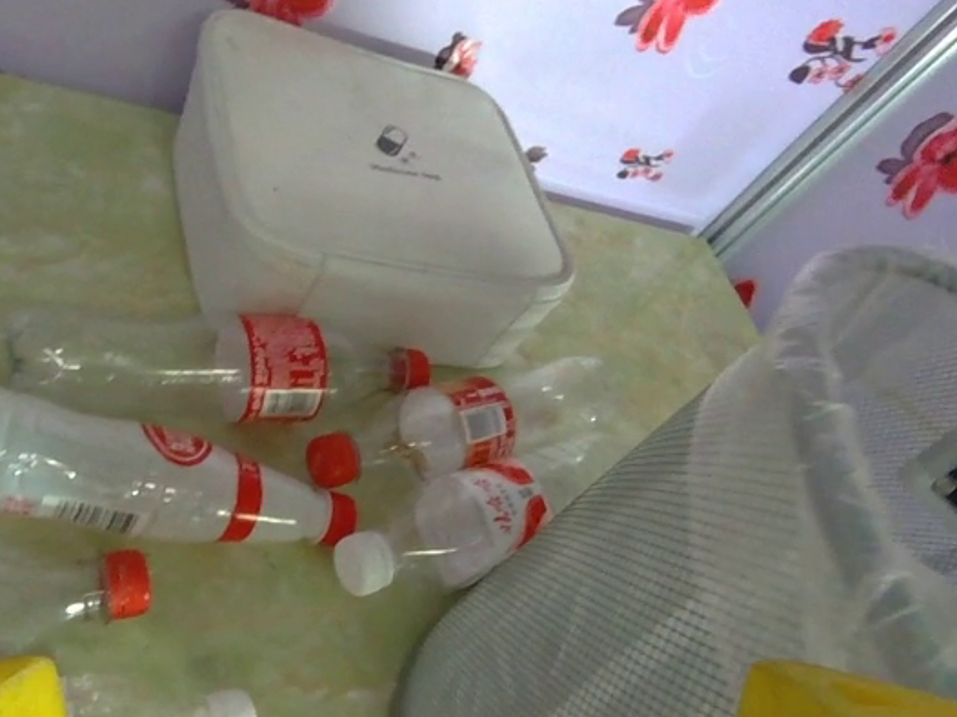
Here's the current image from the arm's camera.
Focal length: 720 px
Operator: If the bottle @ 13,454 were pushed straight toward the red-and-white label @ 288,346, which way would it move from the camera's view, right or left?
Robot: right
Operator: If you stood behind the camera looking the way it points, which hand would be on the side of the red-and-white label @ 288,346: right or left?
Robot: left
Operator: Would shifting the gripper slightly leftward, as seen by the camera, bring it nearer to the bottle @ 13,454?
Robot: yes
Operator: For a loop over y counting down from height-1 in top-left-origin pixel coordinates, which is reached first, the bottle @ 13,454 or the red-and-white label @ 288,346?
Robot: the bottle
